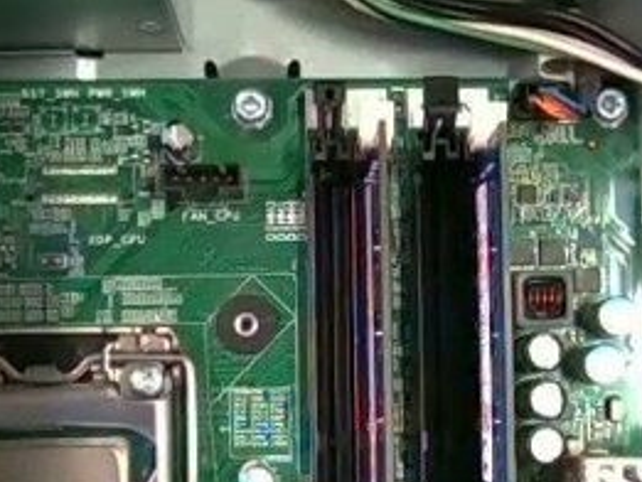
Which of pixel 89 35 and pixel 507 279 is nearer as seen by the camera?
pixel 507 279

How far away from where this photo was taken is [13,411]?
187 millimetres

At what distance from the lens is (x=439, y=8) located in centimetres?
20.0

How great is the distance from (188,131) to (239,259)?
2.7cm

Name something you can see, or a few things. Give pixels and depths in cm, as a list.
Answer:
- green board (264, 232): 19.8 cm

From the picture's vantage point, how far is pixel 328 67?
0.213m

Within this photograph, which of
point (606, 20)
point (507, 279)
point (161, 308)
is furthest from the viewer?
point (606, 20)

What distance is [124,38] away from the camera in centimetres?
20.4

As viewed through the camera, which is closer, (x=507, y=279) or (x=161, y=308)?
(x=507, y=279)

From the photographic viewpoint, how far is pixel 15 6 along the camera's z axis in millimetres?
188

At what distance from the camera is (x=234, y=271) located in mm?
197

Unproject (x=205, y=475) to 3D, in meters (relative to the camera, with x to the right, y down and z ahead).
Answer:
(-0.023, 0.047, 0.190)

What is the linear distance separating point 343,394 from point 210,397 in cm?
2.6

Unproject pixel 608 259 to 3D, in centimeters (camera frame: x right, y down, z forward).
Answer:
(5.8, 0.4, 19.8)

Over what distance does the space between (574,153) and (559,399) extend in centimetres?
5.1

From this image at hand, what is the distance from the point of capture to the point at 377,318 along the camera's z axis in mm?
191

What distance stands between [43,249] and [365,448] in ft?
0.248

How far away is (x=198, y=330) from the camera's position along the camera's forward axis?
195 millimetres
